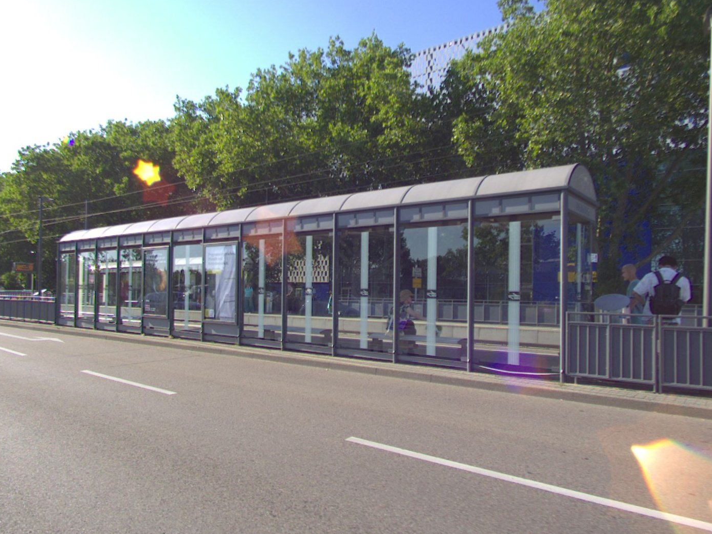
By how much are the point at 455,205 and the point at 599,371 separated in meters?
3.14

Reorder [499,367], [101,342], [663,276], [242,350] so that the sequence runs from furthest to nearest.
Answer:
[101,342]
[242,350]
[499,367]
[663,276]

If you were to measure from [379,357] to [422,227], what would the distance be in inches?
97.7

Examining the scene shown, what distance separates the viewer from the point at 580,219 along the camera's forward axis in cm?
892

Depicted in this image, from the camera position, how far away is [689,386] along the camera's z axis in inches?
251

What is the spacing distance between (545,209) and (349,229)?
3881mm

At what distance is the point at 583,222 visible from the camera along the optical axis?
29.1ft

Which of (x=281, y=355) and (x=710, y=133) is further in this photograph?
(x=281, y=355)

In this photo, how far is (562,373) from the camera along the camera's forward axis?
26.2 ft

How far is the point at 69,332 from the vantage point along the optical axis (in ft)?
50.1

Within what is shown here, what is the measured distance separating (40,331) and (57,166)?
4231 centimetres

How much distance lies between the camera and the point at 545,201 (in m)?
7.49

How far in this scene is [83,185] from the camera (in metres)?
50.3

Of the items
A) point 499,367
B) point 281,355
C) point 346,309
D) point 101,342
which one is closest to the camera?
point 499,367

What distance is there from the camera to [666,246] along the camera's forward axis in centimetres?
2721

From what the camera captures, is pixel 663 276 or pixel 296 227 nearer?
pixel 663 276

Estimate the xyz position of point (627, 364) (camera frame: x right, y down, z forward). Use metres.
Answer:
(3.48, 1.21, 6.75)

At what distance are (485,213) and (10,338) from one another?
1421 cm

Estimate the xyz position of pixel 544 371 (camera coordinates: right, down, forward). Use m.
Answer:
(2.95, 1.59, 8.17)

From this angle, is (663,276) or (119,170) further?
(119,170)

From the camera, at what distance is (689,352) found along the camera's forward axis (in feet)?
21.0

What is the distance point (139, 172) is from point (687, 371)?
4471 centimetres

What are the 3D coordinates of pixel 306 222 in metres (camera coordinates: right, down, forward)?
(-1.00, -0.87, 10.28)
